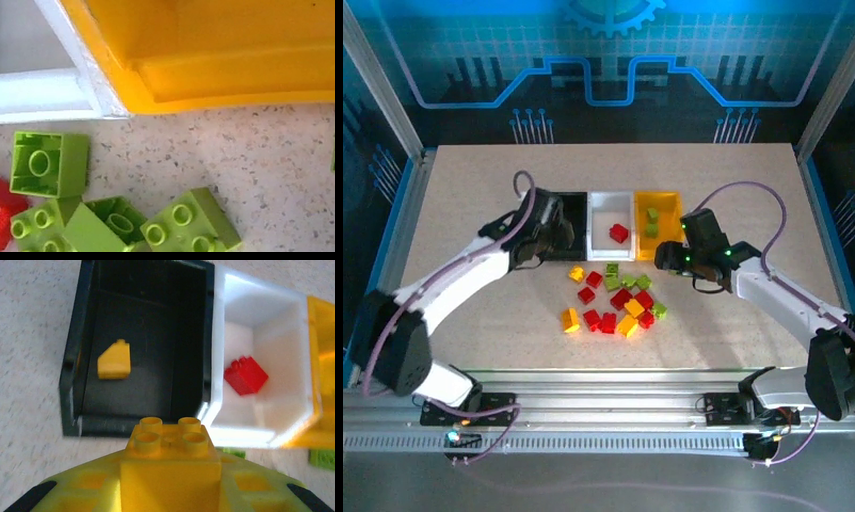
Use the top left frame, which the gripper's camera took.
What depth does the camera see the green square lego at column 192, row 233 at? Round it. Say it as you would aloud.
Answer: Twenty centimetres.
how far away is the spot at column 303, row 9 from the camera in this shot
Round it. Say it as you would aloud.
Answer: Nineteen centimetres.
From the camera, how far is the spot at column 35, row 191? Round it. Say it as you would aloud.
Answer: Twenty-three centimetres.
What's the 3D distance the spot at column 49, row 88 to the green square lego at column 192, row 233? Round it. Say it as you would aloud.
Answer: Nine centimetres.
